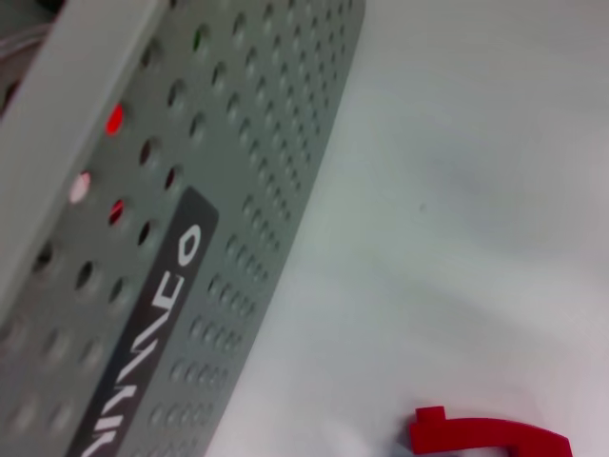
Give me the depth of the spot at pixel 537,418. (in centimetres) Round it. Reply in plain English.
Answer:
The z-distance from the camera to the spot at pixel 537,418 is 19 centimeters.
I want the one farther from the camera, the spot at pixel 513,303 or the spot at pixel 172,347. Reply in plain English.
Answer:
Of the spot at pixel 513,303 and the spot at pixel 172,347, the more remote from the camera is the spot at pixel 513,303.
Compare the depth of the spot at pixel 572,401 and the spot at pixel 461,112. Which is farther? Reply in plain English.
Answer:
Depth comparison of the spot at pixel 572,401 and the spot at pixel 461,112: the farther is the spot at pixel 461,112.
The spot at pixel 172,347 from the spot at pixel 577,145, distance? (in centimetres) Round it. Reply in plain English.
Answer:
Taking depth into account, the spot at pixel 172,347 and the spot at pixel 577,145 are 17 centimeters apart.
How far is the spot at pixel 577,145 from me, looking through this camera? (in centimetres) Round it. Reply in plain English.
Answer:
Along the camera's viewing axis, the spot at pixel 577,145 is 22 centimeters out.
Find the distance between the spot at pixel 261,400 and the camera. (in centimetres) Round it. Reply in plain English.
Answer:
Looking through the camera, the spot at pixel 261,400 is about 21 centimeters away.
